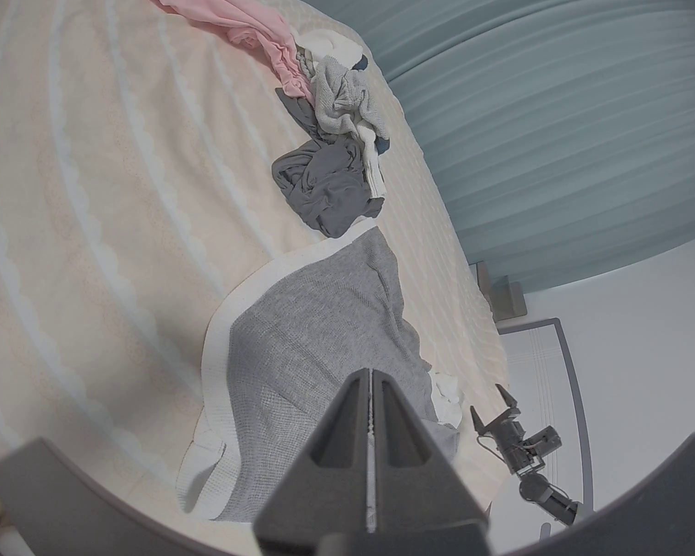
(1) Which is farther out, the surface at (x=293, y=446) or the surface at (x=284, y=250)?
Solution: The surface at (x=284, y=250) is further away.
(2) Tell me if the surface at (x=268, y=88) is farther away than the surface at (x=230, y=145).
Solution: yes
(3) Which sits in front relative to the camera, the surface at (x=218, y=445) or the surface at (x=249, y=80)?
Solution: Pretty sure it's the surface at (x=218, y=445).
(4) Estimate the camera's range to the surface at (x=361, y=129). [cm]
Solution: The depth is 33.5 centimetres.
